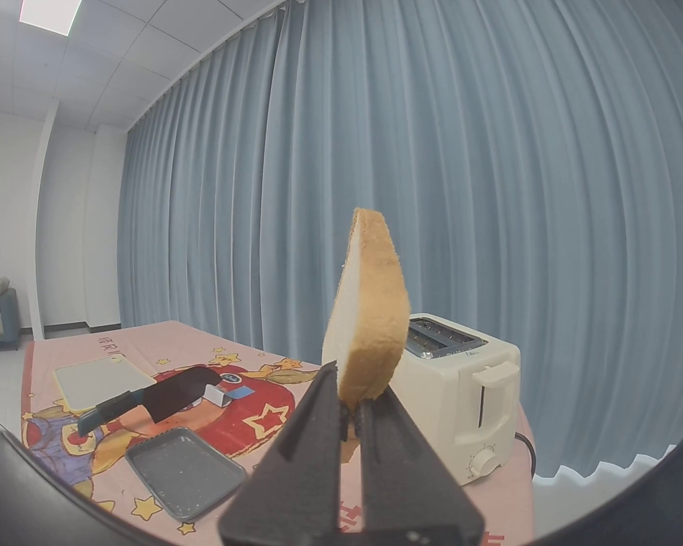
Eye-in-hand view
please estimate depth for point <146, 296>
Around 224.5 centimeters.
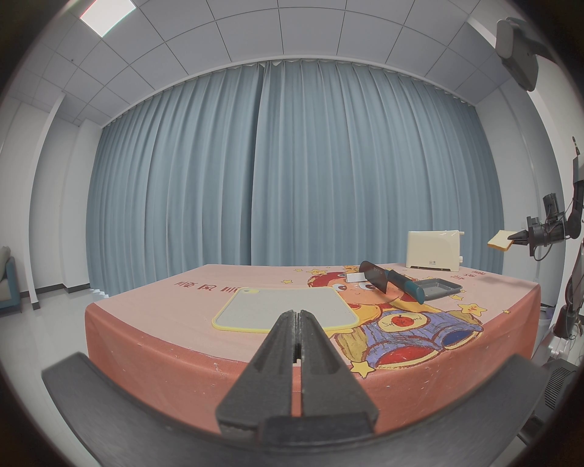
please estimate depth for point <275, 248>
Around 119.7 centimeters.
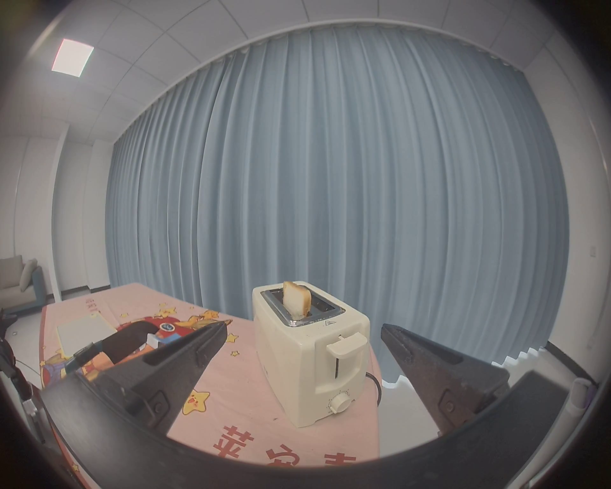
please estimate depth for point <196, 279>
Around 111.6 centimeters.
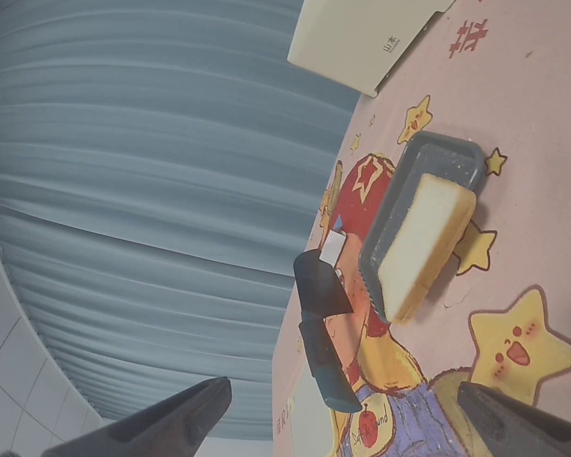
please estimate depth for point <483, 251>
Around 11.0 centimeters.
